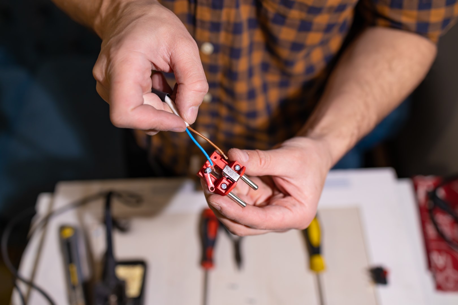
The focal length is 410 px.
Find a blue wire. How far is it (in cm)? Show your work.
Pixel: (199, 146)
Opposite edges: (186, 128), (212, 165)
Apparent span = √((212 - 186)² + (165 - 128)²) = 45 px
True span ≈ 3.5 cm
Depth = focal length × true span / apparent span = 410 × 3.5 / 45 = 31.9 cm
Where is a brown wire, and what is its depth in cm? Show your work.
Pixel: (209, 141)
Opposite edges: (188, 126), (228, 158)
Apparent span = √((228 - 188)² + (158 - 126)²) = 51 px
True span ≈ 4.1 cm
Depth = focal length × true span / apparent span = 410 × 4.1 / 51 = 33.0 cm
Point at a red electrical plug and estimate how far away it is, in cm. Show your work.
Pixel: (224, 177)
Opposite edges: (203, 164), (255, 189)
Apparent span = √((255 - 203)² + (189 - 164)²) = 58 px
True span ≈ 4.4 cm
Depth = focal length × true span / apparent span = 410 × 4.4 / 58 = 31.1 cm
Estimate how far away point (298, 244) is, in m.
0.457
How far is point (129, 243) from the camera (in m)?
0.468
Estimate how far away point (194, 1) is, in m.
0.384
